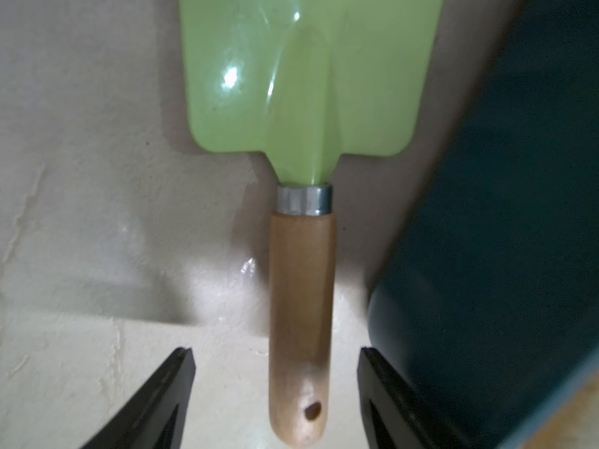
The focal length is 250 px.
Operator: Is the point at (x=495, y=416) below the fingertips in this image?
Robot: yes
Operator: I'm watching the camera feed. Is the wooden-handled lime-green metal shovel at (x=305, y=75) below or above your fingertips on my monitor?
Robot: above
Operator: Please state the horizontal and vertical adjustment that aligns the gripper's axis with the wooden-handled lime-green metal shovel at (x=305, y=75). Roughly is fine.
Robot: right by 1 cm, then up by 9 cm
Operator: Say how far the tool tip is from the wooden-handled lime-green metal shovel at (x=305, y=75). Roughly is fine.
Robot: 9 cm
